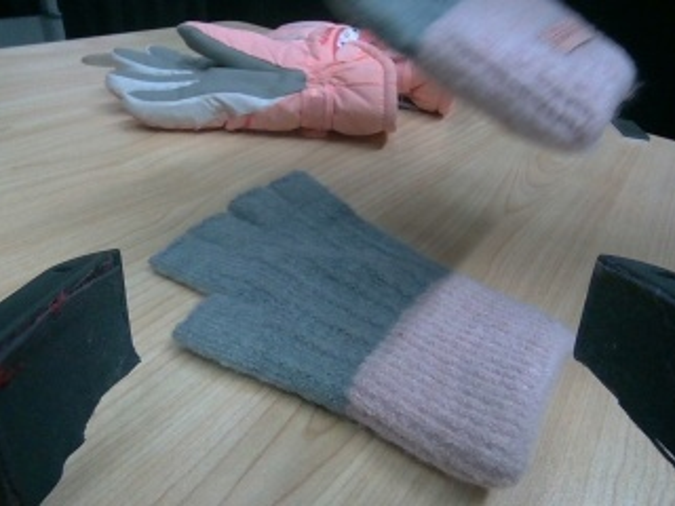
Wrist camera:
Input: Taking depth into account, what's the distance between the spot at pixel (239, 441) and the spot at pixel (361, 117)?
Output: 23.1 cm
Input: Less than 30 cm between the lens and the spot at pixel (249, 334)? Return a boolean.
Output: true
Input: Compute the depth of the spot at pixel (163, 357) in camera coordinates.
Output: 15.7 cm
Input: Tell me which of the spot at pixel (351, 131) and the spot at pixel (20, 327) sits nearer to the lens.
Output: the spot at pixel (20, 327)
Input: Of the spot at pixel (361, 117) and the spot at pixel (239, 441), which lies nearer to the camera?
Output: the spot at pixel (239, 441)
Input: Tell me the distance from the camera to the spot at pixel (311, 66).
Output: 33.7 cm
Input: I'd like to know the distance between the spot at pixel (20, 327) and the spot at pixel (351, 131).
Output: 28.2 cm
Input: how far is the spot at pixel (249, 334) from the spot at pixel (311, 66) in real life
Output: 24.4 cm
